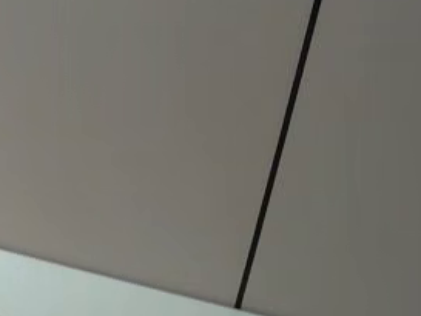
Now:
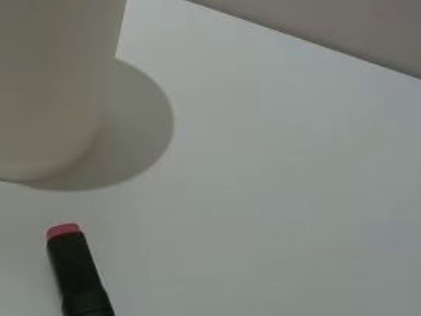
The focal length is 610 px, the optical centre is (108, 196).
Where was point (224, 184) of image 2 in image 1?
out of view
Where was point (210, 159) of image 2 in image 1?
out of view
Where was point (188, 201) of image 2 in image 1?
out of view
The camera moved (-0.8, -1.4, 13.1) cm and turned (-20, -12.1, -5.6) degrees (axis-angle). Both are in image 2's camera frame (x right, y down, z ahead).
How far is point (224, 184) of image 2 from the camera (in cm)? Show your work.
Match in image 1: out of view, so can't triangulate
Depth by eye: about 25.3 cm
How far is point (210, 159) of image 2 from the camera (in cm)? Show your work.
Match in image 1: out of view, so can't triangulate
Depth by eye: about 26.2 cm
